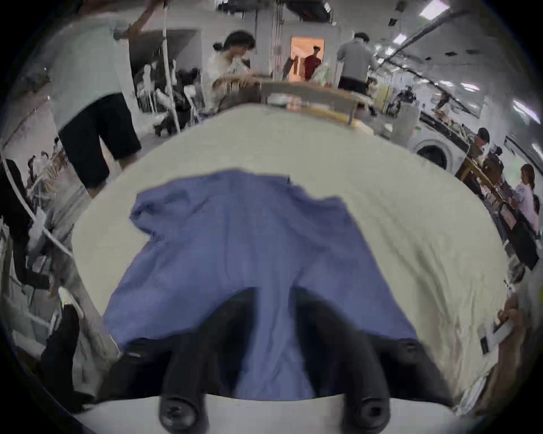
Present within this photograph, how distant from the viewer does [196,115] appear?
1.237 meters

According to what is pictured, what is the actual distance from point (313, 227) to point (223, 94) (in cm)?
135.0

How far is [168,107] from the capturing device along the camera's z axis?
163.4 cm

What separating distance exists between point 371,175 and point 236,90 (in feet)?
4.075

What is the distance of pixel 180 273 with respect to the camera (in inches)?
6.98

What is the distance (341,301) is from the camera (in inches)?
5.74

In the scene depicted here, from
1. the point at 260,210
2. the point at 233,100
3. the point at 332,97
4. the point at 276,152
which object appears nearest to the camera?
the point at 260,210

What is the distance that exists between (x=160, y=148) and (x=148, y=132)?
2469 mm

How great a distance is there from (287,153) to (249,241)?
0.290 metres

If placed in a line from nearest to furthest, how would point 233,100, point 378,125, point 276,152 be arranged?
point 276,152
point 233,100
point 378,125

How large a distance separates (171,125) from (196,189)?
218.0cm

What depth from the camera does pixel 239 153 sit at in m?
0.398

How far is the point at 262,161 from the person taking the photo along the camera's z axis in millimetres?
376

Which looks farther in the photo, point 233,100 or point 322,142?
point 233,100

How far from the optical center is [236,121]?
1.925 feet

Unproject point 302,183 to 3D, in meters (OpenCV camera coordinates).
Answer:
(0.064, -0.071, 0.328)

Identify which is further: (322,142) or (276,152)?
(322,142)

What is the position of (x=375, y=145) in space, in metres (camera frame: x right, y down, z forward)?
(0.468, -0.324, 0.579)

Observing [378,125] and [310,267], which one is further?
[378,125]

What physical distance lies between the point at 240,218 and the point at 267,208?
0.047 m

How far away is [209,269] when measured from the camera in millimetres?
190

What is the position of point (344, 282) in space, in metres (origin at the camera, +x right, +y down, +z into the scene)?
(0.084, 0.075, 0.164)

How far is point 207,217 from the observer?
0.791ft
